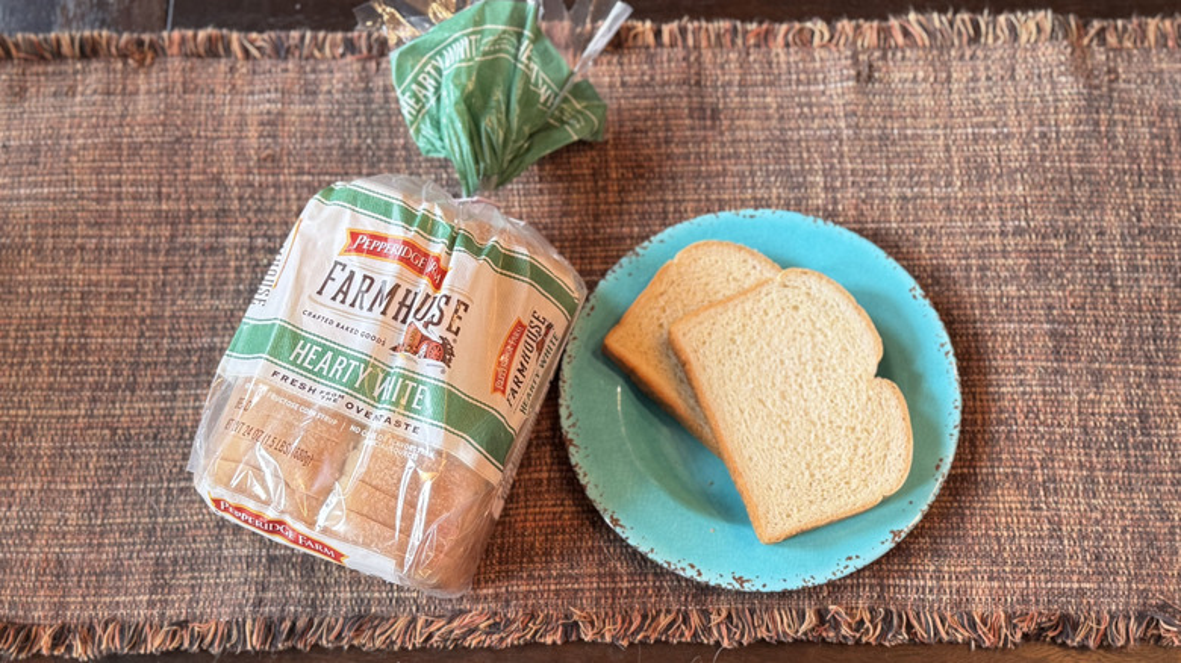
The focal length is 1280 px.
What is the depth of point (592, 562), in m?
0.708
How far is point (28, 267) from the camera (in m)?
0.757
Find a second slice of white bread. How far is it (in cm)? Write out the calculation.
Pixel: (797, 400)
Edges: (748, 291), (848, 515)
Span in pixels = √((848 - 748)² + (515 - 291)²) = 245 px
True span ≈ 13.4 cm
Distance = focal length × true span / span in pixels = 1280 × 13.4 / 245 = 70.0 cm
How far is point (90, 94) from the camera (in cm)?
78.3
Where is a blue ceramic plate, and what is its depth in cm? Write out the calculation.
Pixel: (700, 483)
Edges: (588, 492), (942, 329)
Span in pixels = √((942 - 588)² + (492 - 329)²) = 390 px
True span ≈ 21.6 cm
Distance = focal length × true span / span in pixels = 1280 × 21.6 / 390 = 70.9 cm
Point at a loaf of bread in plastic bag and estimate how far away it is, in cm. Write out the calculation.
Pixel: (386, 382)
Edges: (302, 548), (477, 203)
Span in pixels = √((477 - 302)² + (548 - 203)²) = 387 px
True span ≈ 19.1 cm
Distance = focal length × true span / span in pixels = 1280 × 19.1 / 387 = 63.2 cm
